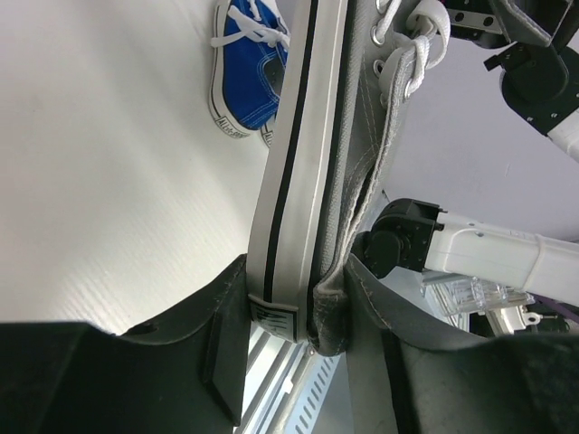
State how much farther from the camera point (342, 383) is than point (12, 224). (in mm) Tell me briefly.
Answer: Close to 221mm.
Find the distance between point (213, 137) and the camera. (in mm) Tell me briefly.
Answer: Depth: 378mm.
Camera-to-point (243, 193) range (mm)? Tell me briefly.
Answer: Roughly 391mm.
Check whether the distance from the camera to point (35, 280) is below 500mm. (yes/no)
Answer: yes
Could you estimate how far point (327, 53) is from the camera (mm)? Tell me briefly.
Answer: It's about 129mm away.
